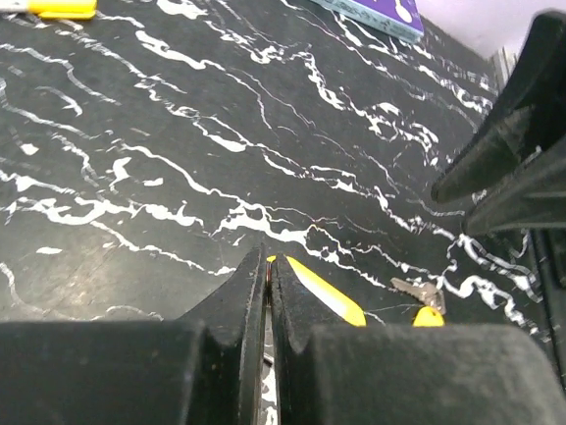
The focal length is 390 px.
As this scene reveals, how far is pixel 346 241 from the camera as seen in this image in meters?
0.289

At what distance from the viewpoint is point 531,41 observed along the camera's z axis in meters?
0.226

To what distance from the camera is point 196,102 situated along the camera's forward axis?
0.896 feet

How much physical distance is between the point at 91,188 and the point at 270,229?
11.3 centimetres

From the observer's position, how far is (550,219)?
22.9 cm

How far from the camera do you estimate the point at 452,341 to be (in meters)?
0.033

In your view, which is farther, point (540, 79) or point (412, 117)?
point (412, 117)

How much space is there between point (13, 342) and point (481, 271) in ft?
1.259

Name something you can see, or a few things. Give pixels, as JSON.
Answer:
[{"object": "yellow-headed key", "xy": [429, 317]}]

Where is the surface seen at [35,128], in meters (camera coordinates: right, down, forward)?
(-0.139, -0.047, 0.210)

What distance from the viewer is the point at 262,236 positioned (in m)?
0.255

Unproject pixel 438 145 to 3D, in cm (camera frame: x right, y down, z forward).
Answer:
(16.4, -7.0, 40.7)

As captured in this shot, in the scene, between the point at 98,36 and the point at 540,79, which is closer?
the point at 540,79

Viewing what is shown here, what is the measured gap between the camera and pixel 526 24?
0.562 metres

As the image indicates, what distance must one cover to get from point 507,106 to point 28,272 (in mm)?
282

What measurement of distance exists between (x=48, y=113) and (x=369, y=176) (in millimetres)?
241

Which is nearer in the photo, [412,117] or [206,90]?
[206,90]

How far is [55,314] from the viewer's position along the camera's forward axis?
0.179 metres
